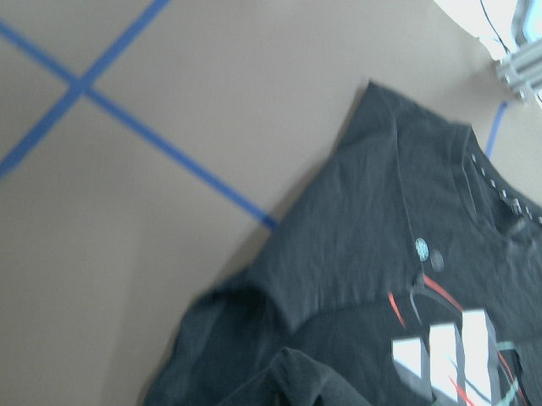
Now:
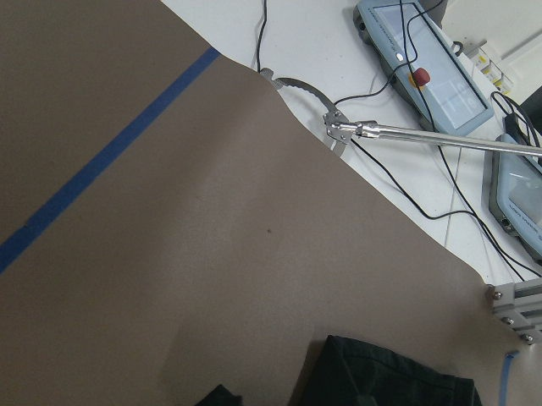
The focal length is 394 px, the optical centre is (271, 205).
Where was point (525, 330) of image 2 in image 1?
[518, 86]
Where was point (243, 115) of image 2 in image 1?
out of view
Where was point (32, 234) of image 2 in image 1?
out of view
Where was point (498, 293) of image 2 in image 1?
[500, 60]
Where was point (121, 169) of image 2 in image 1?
out of view
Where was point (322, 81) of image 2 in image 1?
out of view
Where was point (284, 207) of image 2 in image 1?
out of view
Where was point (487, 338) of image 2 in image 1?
[488, 90]
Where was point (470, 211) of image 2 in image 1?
[497, 38]
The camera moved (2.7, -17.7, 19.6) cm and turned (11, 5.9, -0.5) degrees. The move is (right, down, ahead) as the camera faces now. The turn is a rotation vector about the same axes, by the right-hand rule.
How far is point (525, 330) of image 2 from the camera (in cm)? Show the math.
In image 1: (518, 86)
Lens distortion: small
Without the rotation = (518, 86) rotated by (-11, -5.9, 0.5) degrees = (458, 171)
Disparity in y = 171 - 330 = -159 px
Pixels from centre = 171 - 205 = -34 px
Depth = (focal length × move down - pixels from centre × move ahead) / disparity = (394 × (-17.7) - (-34) × 19.6) / (-159) = (-6973.8 - (-666.4)) / (-159) = -6307.4 / (-159) = 39.7 cm
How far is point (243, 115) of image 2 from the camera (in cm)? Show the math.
In image 1: out of view, so can't triangulate
Estimated depth ≈ 32.9 cm
